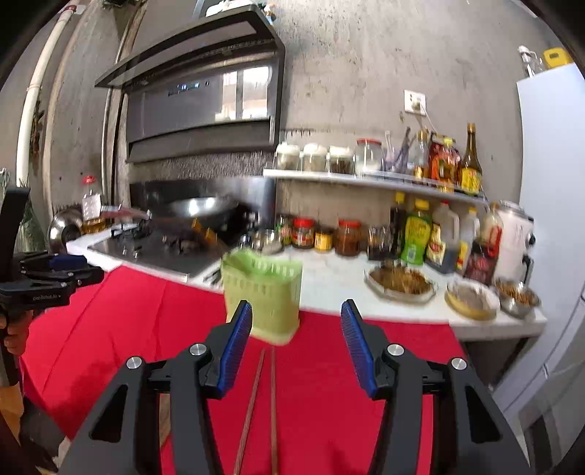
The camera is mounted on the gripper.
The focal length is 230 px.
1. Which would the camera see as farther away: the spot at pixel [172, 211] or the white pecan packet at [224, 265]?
can't see any white pecan packet
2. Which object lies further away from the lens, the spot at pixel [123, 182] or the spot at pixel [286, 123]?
the spot at pixel [123, 182]
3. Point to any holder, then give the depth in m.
[263, 296], 0.367 metres
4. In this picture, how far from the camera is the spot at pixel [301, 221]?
0.830 metres
